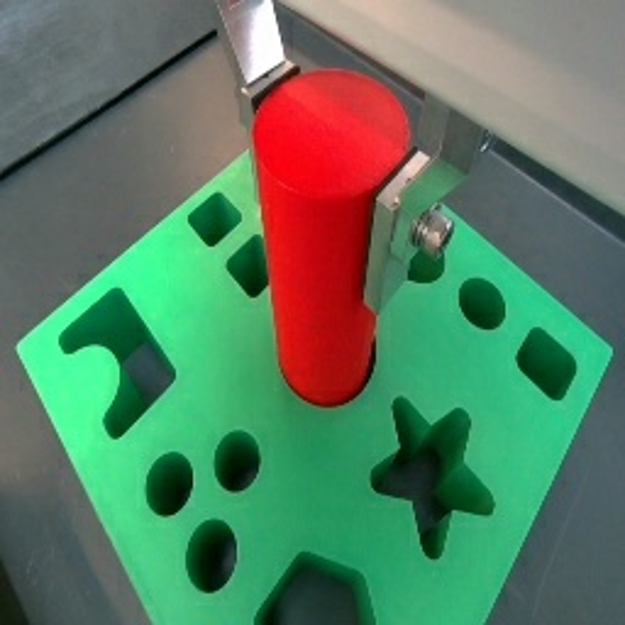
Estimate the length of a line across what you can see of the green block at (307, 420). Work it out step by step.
Physical size: about 25.3 cm
Opposite edges: (65, 305), (528, 525)
Size in pixels = sqrt((528 - 65)^2 + (525 - 305)^2) = 513 px
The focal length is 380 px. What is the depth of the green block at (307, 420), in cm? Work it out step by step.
Depth = focal length * physical size / size in pixels = 380 * 25.3 / 513 = 18.7 cm
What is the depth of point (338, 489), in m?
0.176
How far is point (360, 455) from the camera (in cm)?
18.3
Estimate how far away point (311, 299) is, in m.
0.136
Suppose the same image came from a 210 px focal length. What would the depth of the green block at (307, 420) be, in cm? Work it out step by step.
Depth = focal length * physical size / size in pixels = 210 * 25.3 / 513 = 10.4 cm
